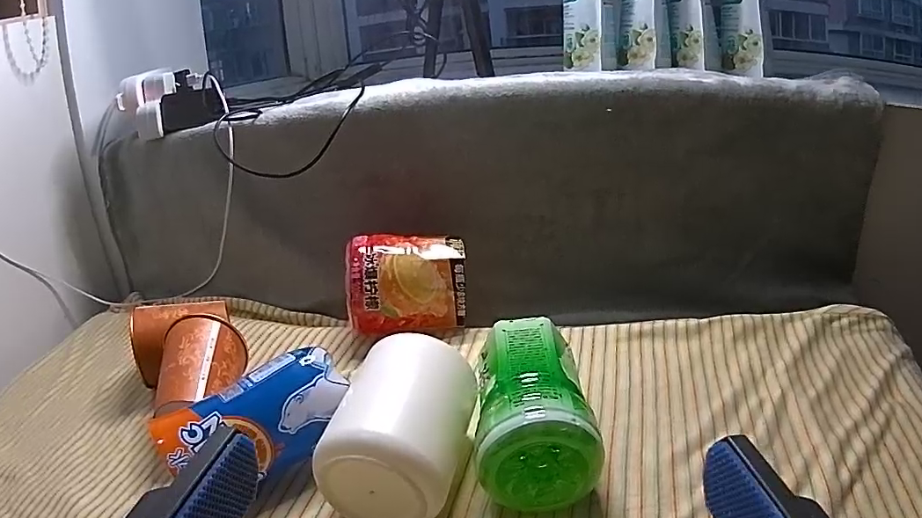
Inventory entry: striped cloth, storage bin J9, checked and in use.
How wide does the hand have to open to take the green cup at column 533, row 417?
about 5.7 cm
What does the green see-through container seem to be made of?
Clear green plastic
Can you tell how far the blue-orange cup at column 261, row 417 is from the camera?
about 28.1 cm
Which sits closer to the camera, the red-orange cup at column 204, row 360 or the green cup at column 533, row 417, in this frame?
the green cup
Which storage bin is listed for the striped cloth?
The striped cloth is listed under storage bin J9.
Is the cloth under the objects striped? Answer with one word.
Yes
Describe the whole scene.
Several containers lie on a striped cloth in front of a grey fabric-covered backing, including orange cups, a blue and orange item, a white container, a green one and a red one. Behind them is a window with a row of white packs on the right and cables with plugs on the left. Two gripper fingers show at the bottom edge.
